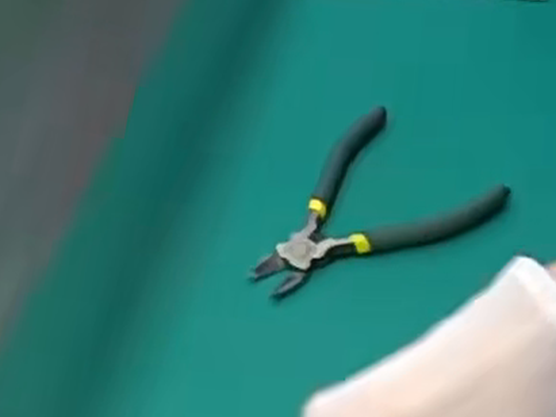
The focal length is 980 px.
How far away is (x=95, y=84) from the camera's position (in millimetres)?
792

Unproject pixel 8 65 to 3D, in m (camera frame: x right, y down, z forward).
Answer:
(-0.205, -0.111, 0.775)

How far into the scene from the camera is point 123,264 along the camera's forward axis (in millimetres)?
882

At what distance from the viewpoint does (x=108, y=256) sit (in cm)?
87.3

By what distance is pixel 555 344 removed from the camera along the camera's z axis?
0.952 feet

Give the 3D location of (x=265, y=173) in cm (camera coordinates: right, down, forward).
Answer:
(-0.9, -2.9, 81.7)

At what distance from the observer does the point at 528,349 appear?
0.949 ft

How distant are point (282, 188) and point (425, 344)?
0.520 meters

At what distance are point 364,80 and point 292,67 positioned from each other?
5.6 centimetres

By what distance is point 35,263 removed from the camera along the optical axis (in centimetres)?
87.8

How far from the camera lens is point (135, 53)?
0.784 m

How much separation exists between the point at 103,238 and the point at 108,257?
0.059 feet

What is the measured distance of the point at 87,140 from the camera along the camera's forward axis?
823 millimetres

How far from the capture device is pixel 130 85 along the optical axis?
0.793 m

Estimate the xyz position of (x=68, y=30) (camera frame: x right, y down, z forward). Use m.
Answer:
(-0.159, -0.137, 0.765)
